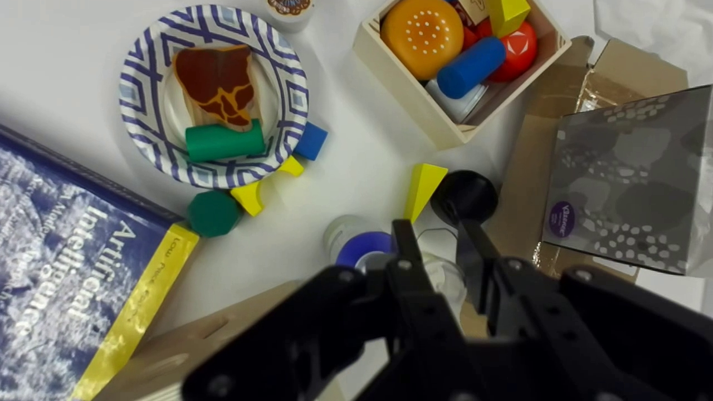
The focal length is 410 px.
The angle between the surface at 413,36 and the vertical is 74 degrees.
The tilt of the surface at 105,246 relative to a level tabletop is 3 degrees.
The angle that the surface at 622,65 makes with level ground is 7 degrees.
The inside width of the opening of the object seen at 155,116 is 135 mm.
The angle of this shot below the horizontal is 81 degrees.
